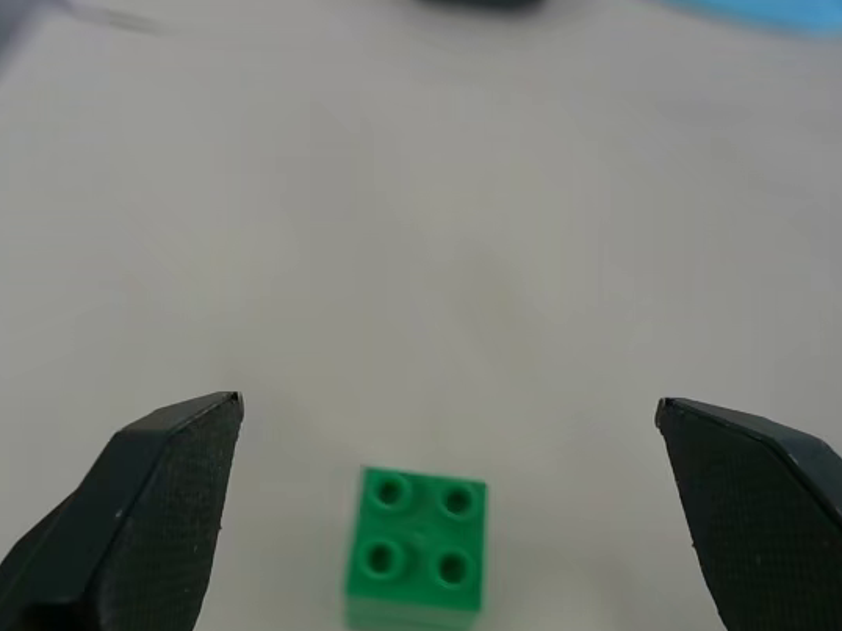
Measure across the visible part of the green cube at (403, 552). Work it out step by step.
Actual size ≈ 2.9 cm
Edge pixels: (352, 546), (483, 563)
Apparent size = sqrt((483 - 352)^2 + (563 - 546)^2) = 132 px
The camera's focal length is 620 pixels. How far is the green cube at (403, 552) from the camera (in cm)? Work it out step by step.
Depth = focal length * actual size / apparent size = 620 * 2.9 / 132 = 13.6 cm
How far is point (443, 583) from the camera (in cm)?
13.4
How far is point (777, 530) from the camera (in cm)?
7.1
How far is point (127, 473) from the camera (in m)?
0.067
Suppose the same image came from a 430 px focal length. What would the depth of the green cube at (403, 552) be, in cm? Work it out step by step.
Depth = focal length * actual size / apparent size = 430 * 2.9 / 132 = 9.4 cm
